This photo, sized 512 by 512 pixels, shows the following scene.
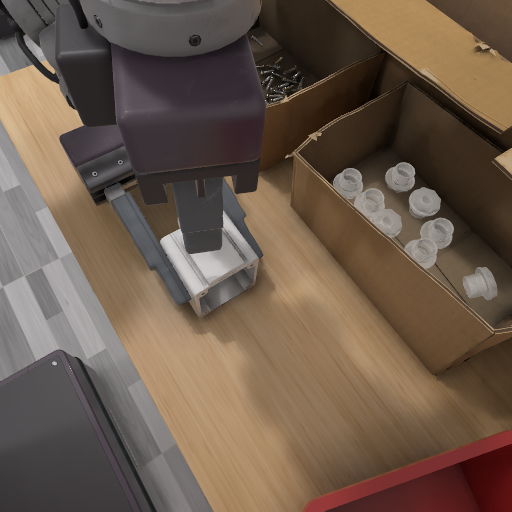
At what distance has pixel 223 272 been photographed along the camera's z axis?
1.013 feet

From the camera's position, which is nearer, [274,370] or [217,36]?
[217,36]

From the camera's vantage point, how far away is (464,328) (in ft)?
0.927

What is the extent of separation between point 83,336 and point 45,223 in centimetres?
37.4

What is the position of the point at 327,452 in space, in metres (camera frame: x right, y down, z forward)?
(0.055, 0.150, 0.316)

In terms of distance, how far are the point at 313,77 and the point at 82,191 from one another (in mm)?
291

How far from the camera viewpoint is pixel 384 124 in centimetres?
41.2

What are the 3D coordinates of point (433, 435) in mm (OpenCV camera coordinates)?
(140, 142, 326)

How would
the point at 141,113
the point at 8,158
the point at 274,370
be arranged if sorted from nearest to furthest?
the point at 141,113 → the point at 274,370 → the point at 8,158

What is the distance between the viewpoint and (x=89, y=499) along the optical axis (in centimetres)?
71.7

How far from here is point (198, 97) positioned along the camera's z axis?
13.0 centimetres

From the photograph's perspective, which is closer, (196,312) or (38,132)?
(196,312)

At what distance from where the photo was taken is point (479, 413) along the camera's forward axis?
1.101ft

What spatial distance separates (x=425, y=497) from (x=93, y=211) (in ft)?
1.207

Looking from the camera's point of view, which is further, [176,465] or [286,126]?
[176,465]

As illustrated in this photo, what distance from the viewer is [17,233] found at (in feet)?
3.920

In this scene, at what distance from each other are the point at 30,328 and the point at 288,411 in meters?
0.972

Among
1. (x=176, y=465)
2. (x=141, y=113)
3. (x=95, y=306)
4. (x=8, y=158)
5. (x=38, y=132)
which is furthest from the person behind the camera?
(x=8, y=158)

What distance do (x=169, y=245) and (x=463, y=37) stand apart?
0.907 feet

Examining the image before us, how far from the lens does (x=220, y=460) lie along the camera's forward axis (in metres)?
0.310

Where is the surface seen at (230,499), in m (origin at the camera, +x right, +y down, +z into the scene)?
(-0.018, 0.176, 0.299)

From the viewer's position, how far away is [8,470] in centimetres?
72.9

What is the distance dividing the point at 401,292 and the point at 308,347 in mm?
89
